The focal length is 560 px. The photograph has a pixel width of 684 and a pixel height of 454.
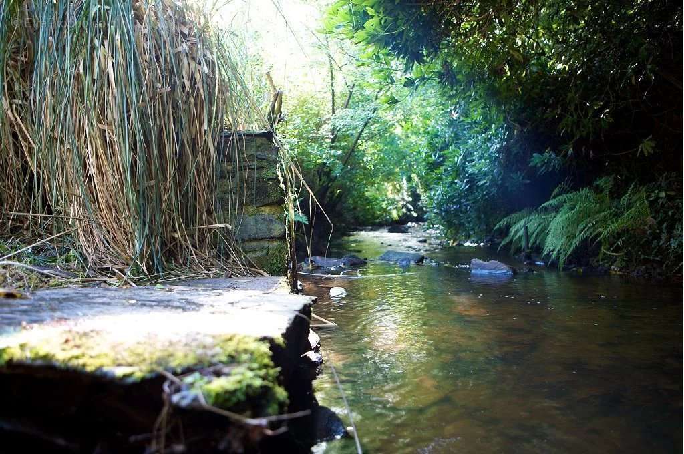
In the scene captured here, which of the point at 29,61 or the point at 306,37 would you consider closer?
the point at 29,61

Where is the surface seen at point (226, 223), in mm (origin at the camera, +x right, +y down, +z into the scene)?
(-542, -14, 2652)

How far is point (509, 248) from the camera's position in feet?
27.1

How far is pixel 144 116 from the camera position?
2295 mm

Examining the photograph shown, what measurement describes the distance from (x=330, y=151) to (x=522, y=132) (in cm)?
330

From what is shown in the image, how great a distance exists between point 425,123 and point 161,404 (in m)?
9.29

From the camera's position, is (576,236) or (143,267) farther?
(576,236)

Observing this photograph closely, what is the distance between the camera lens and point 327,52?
848 cm

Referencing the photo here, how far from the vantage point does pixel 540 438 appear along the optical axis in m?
1.79

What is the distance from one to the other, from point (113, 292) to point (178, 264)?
65 cm

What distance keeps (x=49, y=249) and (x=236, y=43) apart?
1.33 metres

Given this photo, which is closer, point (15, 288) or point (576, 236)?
point (15, 288)

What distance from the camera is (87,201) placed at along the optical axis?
87.9 inches

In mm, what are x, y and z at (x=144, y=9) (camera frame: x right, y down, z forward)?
(-839, -927, 2396)

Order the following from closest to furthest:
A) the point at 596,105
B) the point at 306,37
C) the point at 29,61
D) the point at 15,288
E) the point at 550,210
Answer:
1. the point at 15,288
2. the point at 29,61
3. the point at 596,105
4. the point at 550,210
5. the point at 306,37

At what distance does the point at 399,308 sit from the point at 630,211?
291 cm

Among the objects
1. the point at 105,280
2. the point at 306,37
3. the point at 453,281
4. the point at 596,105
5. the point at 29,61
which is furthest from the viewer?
the point at 306,37

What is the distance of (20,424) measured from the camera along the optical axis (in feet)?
3.39

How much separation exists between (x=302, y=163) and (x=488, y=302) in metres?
5.31

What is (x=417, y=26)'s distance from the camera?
155 inches

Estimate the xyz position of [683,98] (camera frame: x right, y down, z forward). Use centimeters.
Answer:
(270, -102, 446)

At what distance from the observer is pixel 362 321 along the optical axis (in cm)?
353

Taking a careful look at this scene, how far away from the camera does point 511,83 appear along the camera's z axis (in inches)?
180
